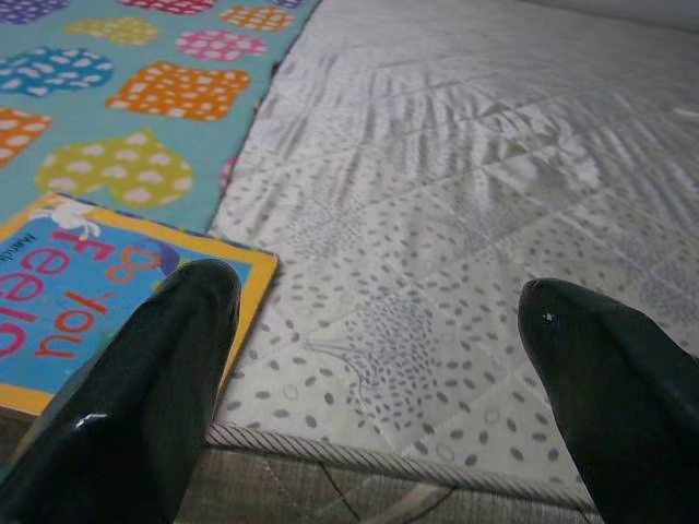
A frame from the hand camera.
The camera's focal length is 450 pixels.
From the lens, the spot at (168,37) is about 66.0 cm away.
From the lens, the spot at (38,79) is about 51.4 cm away.
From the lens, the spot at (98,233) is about 32.9 cm away.
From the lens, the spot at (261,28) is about 74.5 cm away.
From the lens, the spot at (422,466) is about 24.9 cm away.
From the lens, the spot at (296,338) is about 30.2 cm away.
